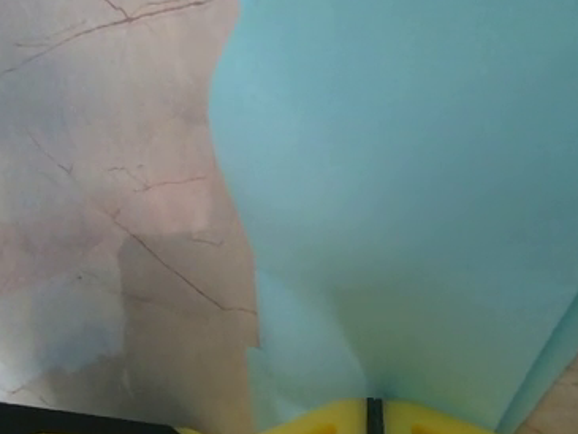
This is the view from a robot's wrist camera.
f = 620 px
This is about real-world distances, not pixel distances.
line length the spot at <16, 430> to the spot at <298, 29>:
8.7 centimetres.
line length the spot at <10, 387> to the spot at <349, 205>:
14.4 centimetres.
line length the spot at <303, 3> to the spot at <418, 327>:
4.5 centimetres.
